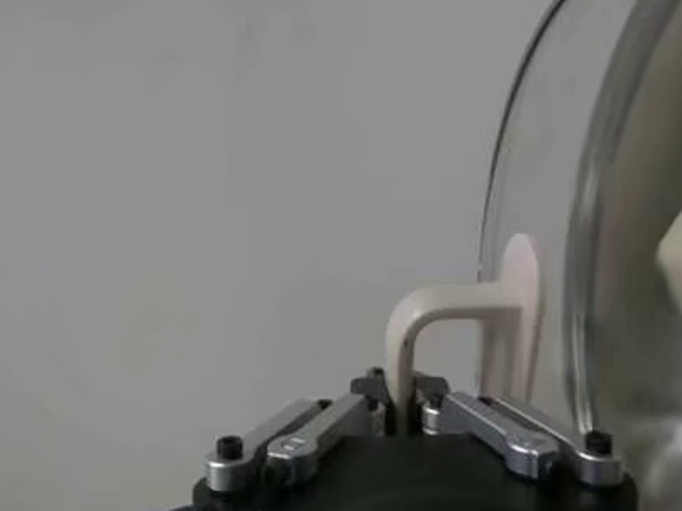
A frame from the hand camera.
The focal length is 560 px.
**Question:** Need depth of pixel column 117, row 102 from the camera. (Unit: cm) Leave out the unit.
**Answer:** 51.6

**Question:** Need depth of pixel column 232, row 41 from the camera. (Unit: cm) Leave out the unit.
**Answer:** 49.9

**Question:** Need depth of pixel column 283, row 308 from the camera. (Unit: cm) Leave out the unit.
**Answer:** 53.7

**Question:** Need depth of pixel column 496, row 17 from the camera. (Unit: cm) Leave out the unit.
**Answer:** 47.8

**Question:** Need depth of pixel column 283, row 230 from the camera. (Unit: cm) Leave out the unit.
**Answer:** 52.4

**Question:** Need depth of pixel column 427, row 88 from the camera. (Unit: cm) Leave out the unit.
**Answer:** 49.2

